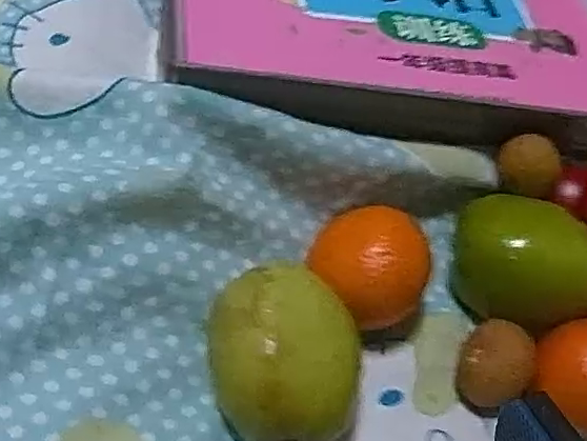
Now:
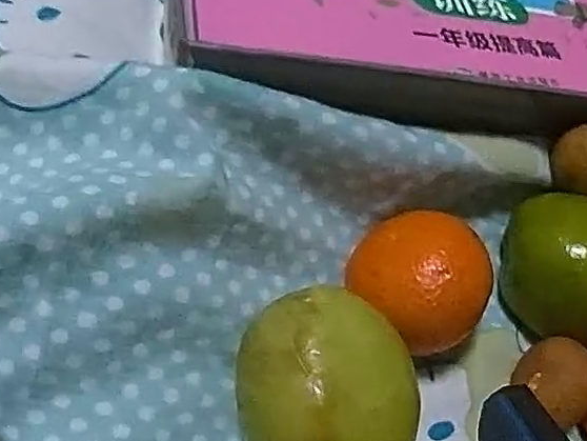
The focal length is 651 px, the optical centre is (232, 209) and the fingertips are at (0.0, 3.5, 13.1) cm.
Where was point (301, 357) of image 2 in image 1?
[257, 314]
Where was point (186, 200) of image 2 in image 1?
[168, 189]
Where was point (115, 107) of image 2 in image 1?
[112, 115]
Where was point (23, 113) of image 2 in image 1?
[36, 119]
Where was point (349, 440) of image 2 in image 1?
[295, 385]
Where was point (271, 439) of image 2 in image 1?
[233, 388]
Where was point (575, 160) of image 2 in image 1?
[515, 164]
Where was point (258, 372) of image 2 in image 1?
[223, 332]
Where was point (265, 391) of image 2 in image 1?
[229, 349]
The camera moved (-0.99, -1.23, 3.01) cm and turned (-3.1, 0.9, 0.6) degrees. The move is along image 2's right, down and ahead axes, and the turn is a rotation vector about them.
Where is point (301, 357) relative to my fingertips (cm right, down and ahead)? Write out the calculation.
Same point in image 1: (257, 314)
Lens distortion: small
Without the rotation = (257, 314) rotated by (3.1, -0.9, -0.6) degrees = (248, 278)
Disparity in y = 278 − 357 = -79 px
Pixels from centre = 278 − 209 = 69 px
Depth = (focal length × move down − pixels from centre × move ahead) / disparity = (651 × (-1.23) − 69 × 3.01) / (-79) = (-800.73 − 207.69) / (-79) = -1008.42 / (-79) = 12.8 cm
Right of the camera = (x − centre x) × depth / focal length = (301 − 232) × 12.8 / 651 = 1.4 cm
Down from the camera = (y − centre y) × depth / focal length = (357 − 209) × 12.8 / 651 = 2.9 cm
Offset = (right, down, depth) − fingertips = (1.4, 2.9, 12.8) − (0.0, 3.5, 13.1) = (1.4, -0.6, -0.3) cm
Is that point where the fingertips would close? yes
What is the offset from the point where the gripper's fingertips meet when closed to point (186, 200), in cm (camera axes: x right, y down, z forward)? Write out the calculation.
Same point in image 1: (168, 189)
Lens distortion: small
Without the rotation = (168, 189) rotated by (3.1, -0.9, -0.6) degrees = (157, 154)
Disparity in y = 154 − 200 = -46 px
Pixels from centre = 154 − 209 = -55 px
Depth = (focal length × move down − pixels from centre × move ahead) / disparity = (651 × (-1.23) − (-55) × 3.01) / (-46) = (-800.73 − (-165.55)) / (-46) = -635.18 / (-46) = 13.8 cm
Right of the camera = (x − centre x) × depth / focal length = (186 − 232) × 13.8 / 651 = -1.0 cm
Down from the camera = (y − centre y) × depth / focal length = (200 − 209) × 13.8 / 651 = -0.2 cm
Offset = (right, down, depth) − fingertips = (-1.0, -0.2, 13.8) − (0.0, 3.5, 13.1) = (-1.0, -3.7, 0.7) cm
Is that point where the fingertips would close? no
